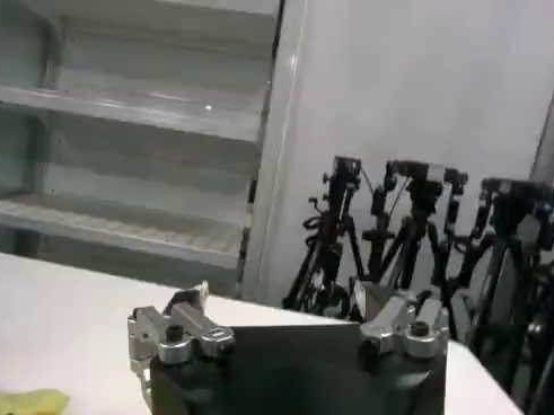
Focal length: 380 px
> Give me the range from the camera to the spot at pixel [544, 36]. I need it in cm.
146.2 centimeters
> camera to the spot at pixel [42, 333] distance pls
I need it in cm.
42.5 centimeters
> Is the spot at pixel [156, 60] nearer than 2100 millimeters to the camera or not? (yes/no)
yes
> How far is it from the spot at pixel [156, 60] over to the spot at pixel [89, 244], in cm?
74.7 centimeters
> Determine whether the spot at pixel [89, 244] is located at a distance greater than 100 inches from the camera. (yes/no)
no
